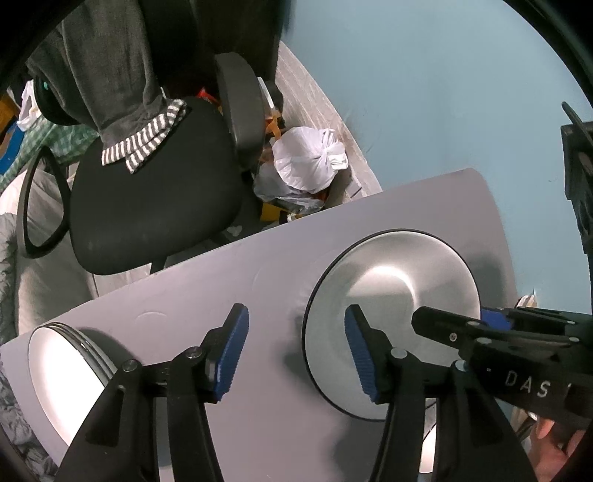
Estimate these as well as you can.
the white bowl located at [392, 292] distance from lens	16 cm
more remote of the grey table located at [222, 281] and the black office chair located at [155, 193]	the black office chair
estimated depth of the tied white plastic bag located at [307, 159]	58 cm
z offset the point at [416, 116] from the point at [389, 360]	26 cm
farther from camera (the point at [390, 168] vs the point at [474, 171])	the point at [390, 168]
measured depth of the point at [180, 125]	42 cm
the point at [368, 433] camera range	18 cm
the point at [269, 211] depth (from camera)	72 cm
